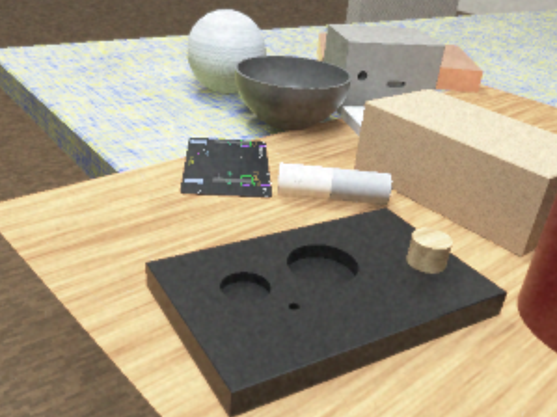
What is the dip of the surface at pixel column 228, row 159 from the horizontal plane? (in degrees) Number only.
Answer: 0
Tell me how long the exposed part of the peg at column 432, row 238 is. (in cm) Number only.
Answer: 1.3
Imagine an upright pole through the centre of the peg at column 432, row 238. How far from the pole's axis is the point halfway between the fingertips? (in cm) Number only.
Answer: 15.7
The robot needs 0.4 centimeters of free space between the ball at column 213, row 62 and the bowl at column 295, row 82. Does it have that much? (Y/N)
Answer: Y
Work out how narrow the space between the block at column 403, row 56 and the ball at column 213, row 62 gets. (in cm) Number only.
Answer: 5.4
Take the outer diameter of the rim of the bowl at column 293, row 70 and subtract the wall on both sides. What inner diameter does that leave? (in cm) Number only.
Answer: 8.3
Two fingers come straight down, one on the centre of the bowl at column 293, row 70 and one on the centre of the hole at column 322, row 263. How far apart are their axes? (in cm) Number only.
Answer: 21.5
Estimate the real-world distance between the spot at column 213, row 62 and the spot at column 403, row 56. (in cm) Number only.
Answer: 15.2
